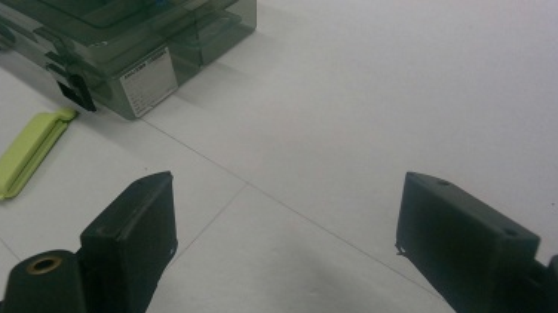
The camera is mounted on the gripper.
### In photo terms, if a rope tied to the box near 119,49 is pulled leftwards, does the box near 119,49 move away from the centre or toward the centre?
away from the centre

### After a pan to centre the box near 119,49 that stops halfway, on which side of centre does the box near 119,49 remain, right or left?
left

